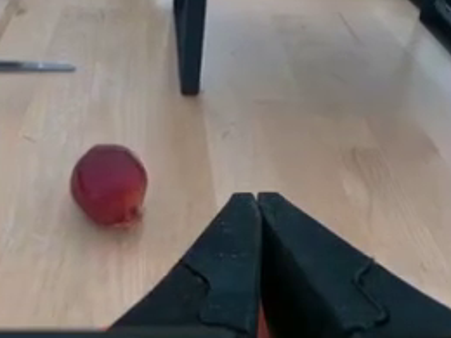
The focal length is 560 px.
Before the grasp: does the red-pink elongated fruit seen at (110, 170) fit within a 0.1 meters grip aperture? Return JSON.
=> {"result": true}
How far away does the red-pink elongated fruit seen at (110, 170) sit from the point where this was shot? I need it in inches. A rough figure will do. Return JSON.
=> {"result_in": 13}
